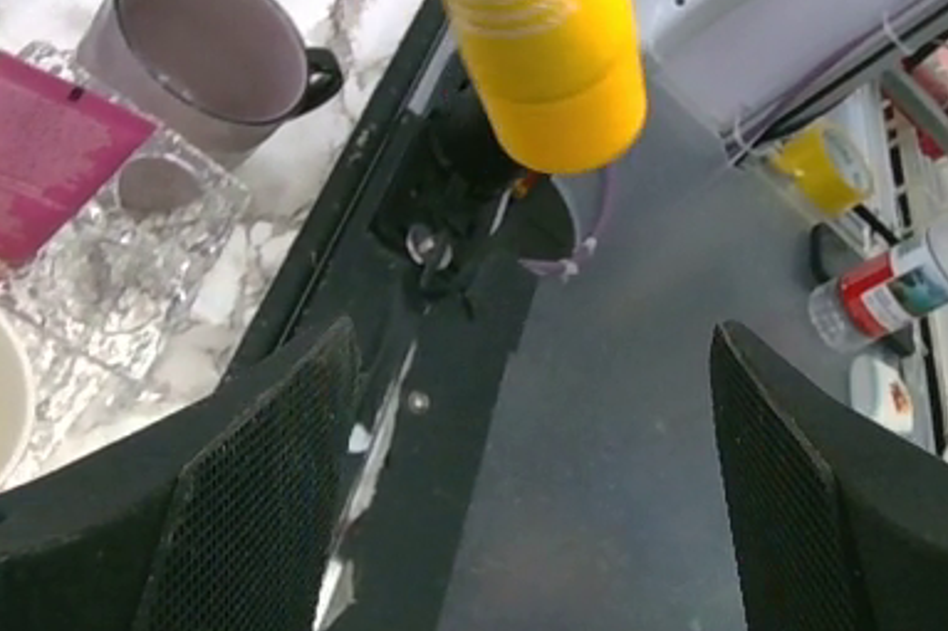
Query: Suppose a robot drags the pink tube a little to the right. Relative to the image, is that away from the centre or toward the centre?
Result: toward the centre
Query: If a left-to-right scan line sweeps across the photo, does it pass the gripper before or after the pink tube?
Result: after
